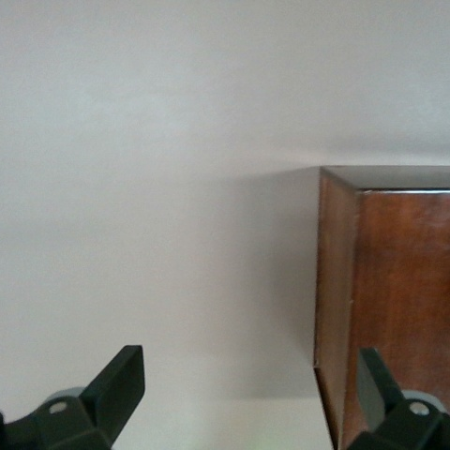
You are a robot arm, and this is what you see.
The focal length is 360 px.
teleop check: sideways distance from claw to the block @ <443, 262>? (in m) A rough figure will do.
Approximately 0.18 meters right.
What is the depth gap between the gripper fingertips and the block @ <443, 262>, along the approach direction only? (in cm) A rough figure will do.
19 centimeters or so.
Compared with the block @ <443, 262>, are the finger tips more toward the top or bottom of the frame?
The finger tips are closer to the bottom edge than the block @ <443, 262>.
